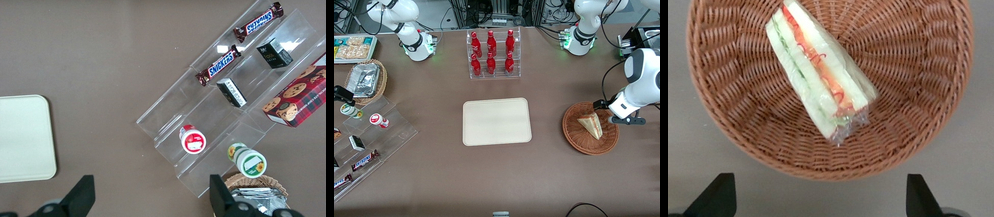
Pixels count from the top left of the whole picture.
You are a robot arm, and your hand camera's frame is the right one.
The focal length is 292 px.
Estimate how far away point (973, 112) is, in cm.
38.0
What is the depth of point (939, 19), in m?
0.309
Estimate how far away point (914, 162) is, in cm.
40.1
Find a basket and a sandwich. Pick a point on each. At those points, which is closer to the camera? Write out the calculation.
Basket: at (723, 36), depth ≈ 31.9 cm
Sandwich: at (820, 77), depth ≈ 25.5 cm
Depths: 25.5 < 31.9
Answer: sandwich
